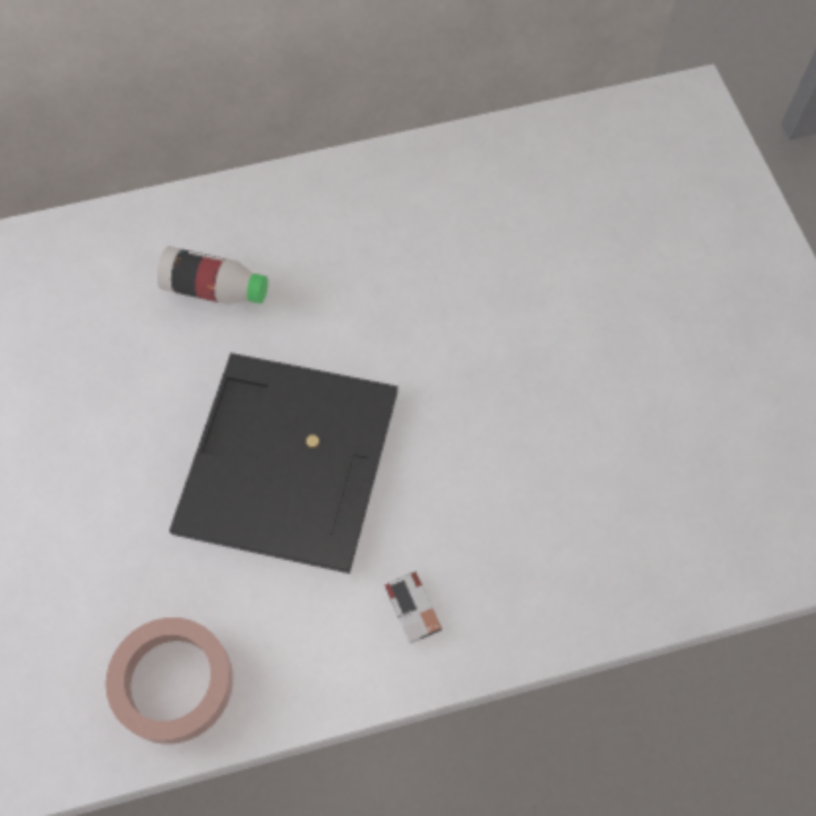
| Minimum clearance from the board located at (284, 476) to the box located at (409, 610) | 34 mm |
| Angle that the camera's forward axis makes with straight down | 27° |
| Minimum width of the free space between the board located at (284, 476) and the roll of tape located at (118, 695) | 80 mm |
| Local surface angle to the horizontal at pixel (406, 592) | 0° |
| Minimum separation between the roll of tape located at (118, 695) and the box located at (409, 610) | 155 mm |
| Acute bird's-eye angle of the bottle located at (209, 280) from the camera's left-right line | 15° |
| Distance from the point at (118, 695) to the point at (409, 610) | 267 mm |
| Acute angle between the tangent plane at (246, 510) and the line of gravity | 90° |
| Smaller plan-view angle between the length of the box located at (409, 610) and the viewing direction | 22° |
